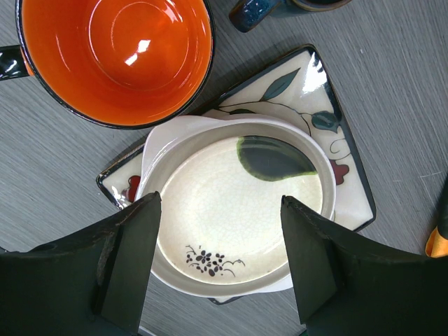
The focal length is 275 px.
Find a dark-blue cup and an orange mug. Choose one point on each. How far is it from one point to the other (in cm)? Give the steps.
Dark-blue cup: at (259, 10), depth ≈ 14.6 cm
Orange mug: at (115, 56), depth ≈ 19.8 cm
Offset in the image plane ≈ 9.8 cm
Depth offset = 19.8 - 14.6 = 5.2 cm
Distance = sqrt(offset in the image plane^2 + depth offset^2) = sqrt(9.8^2 + 5.2^2) = 11.1 cm
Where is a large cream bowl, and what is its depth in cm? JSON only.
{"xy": [237, 210], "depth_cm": 25.0}
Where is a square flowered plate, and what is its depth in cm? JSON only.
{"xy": [329, 120], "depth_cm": 24.2}
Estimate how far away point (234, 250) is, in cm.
26.7
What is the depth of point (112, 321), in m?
0.087
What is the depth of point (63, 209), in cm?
25.2
